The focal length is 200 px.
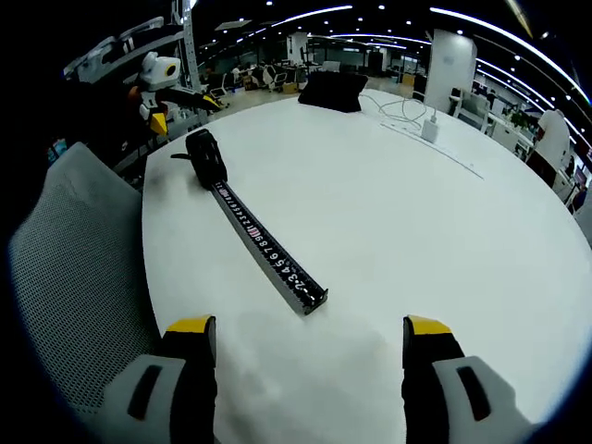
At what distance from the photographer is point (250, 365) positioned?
0.433 ft

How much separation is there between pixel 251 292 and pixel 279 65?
5.456m

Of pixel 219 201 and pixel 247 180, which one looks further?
pixel 247 180

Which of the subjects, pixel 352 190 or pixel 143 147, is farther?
pixel 143 147

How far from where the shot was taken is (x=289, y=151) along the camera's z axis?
14.00 inches

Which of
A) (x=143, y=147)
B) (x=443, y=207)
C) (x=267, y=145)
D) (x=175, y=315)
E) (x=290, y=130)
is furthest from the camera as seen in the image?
(x=143, y=147)

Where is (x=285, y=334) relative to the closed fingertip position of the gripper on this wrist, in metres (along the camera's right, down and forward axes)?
(-0.020, 0.030, 0.026)

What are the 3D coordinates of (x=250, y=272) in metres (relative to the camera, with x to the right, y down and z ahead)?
(-0.055, 0.046, 0.193)

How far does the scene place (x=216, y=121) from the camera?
0.558 meters

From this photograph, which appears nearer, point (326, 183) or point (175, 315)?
point (175, 315)

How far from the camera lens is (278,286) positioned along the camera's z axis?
0.597 feet

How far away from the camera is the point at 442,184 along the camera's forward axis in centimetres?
27.9

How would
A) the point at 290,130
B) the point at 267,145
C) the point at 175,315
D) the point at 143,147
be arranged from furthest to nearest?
the point at 143,147 → the point at 290,130 → the point at 267,145 → the point at 175,315

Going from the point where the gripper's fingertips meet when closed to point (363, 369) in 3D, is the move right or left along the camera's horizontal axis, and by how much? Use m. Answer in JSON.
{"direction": "right", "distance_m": 0.045}

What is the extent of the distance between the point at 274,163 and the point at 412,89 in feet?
19.495

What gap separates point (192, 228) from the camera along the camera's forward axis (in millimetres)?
238

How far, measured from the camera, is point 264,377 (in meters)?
0.125

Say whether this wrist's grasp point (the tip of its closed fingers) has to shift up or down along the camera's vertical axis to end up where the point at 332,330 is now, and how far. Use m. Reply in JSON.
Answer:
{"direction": "down", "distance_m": 0.027}

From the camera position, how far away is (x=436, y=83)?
2872mm

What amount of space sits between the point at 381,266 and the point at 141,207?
1.384 feet

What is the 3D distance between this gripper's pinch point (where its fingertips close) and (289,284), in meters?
0.043

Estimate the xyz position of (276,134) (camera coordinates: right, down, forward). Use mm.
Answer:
(-64, -215, 418)

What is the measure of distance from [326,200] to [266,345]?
188mm

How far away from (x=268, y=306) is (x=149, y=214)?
0.274 meters

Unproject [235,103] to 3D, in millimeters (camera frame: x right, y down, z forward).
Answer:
(-1562, -2851, 3666)

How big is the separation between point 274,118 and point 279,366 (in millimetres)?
570

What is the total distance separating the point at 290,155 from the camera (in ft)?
1.121
